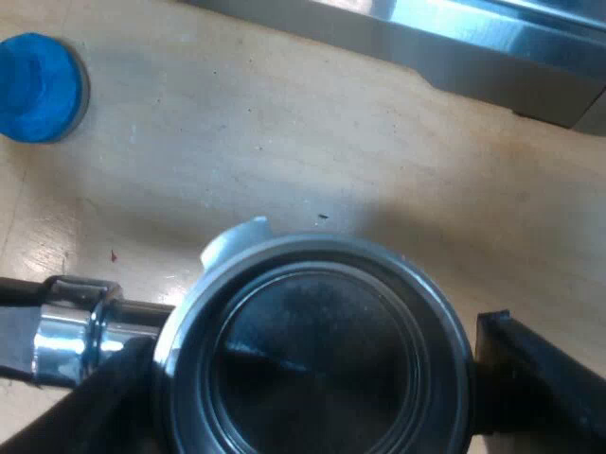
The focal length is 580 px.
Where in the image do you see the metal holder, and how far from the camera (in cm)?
[323, 378], 11.7 cm

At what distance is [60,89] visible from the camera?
26.2cm

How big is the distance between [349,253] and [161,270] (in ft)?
0.587

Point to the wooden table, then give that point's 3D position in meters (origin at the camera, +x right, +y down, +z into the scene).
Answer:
(284, 141), at (-0.012, -0.044, 0.263)

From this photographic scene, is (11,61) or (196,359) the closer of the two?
(196,359)

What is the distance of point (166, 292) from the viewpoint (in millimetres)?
271

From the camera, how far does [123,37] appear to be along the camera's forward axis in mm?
275

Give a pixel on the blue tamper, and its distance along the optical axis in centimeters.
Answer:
(38, 87), 25.6 centimeters

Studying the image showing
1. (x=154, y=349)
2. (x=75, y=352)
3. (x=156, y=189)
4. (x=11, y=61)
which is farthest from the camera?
(x=156, y=189)

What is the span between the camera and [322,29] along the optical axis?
0.766 ft

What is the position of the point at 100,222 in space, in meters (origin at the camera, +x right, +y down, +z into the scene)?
(-0.100, -0.007, 0.276)

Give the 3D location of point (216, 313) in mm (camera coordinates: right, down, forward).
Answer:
(-18, 15, 111)

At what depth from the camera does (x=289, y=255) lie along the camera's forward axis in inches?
4.36

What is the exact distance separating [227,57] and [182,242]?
0.088 metres

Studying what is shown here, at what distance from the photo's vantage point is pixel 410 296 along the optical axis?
114 millimetres

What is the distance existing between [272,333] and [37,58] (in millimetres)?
206

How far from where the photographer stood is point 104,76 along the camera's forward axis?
276 mm

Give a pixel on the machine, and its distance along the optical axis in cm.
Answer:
(454, 43), 20.3 cm

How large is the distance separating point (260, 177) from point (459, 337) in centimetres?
16.9

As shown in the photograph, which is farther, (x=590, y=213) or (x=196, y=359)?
(x=590, y=213)

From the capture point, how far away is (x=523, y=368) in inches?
3.58
